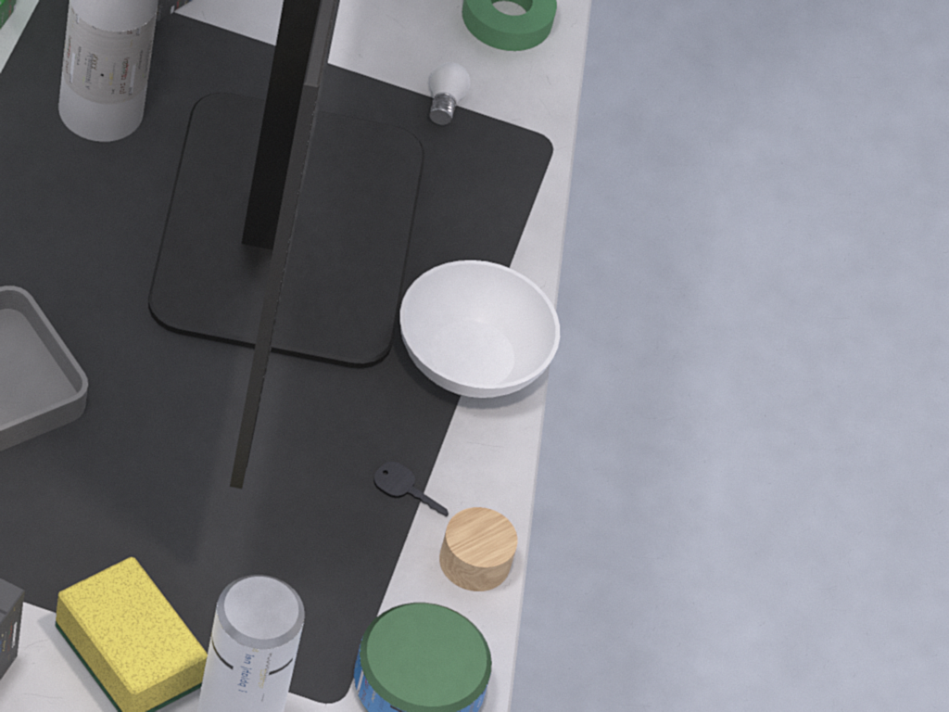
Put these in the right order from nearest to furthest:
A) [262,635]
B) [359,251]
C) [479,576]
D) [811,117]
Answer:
[262,635] < [479,576] < [359,251] < [811,117]

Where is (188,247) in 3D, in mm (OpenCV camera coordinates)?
(-197, -75, 2483)

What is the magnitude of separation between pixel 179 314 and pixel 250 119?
7.40 inches

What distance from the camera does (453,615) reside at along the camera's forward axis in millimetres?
2301

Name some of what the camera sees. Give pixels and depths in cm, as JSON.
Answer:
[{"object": "key", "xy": [402, 485], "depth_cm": 239.7}, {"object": "bowl", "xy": [478, 328], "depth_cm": 248.8}]

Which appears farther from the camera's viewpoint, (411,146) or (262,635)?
(411,146)

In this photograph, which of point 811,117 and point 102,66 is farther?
point 811,117

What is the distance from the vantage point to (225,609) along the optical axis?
2.16 metres

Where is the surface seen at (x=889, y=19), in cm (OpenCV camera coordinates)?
(42.5, -34.6, 368.8)

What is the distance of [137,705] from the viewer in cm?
224.0

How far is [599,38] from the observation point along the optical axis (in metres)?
3.60

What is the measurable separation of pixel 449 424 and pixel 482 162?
0.782 feet

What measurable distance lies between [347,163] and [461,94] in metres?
0.11

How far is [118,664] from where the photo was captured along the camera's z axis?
7.333ft

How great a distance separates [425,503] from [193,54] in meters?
0.42

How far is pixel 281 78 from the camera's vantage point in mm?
2357

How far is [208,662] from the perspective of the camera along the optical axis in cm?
219.9

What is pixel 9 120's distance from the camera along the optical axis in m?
2.54
